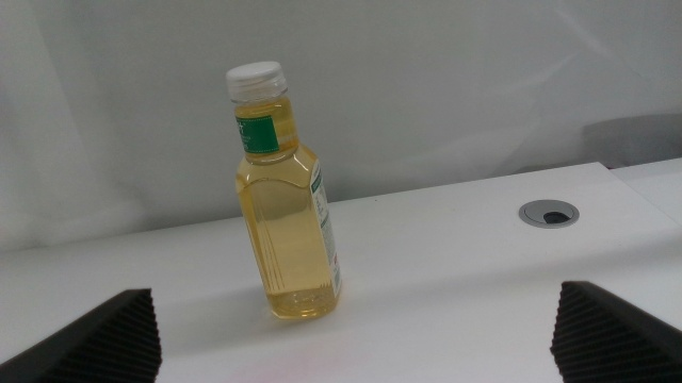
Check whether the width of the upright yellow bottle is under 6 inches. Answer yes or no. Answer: yes
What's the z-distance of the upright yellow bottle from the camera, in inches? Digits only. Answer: 13.3
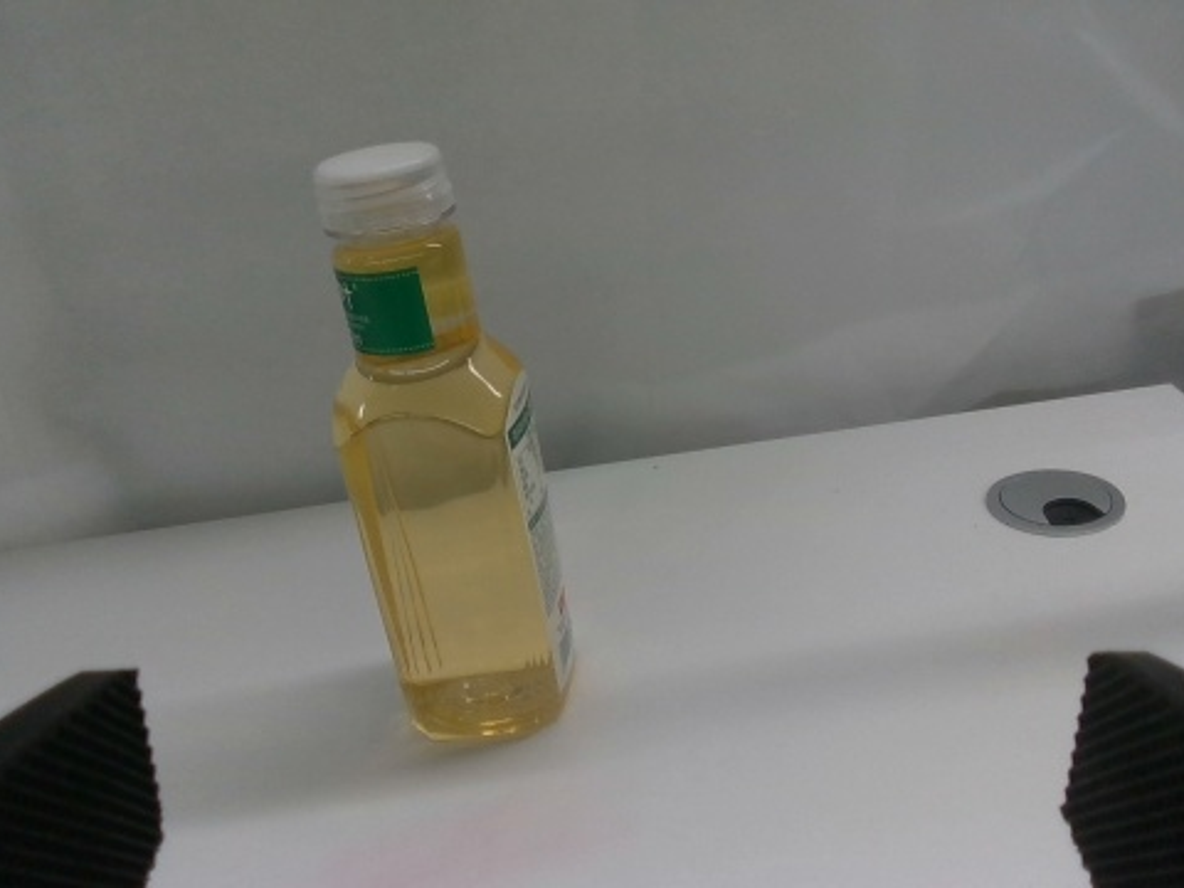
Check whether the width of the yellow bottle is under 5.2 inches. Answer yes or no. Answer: yes
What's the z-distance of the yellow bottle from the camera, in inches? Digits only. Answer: 13.3
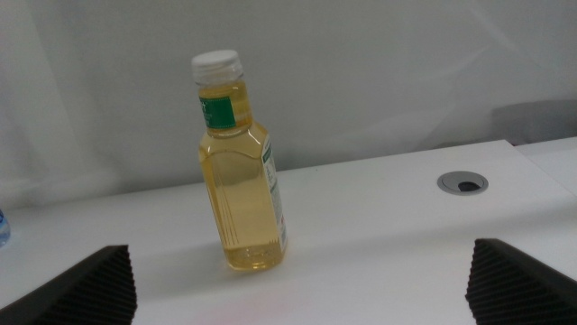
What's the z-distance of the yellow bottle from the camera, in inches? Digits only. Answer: 13.5
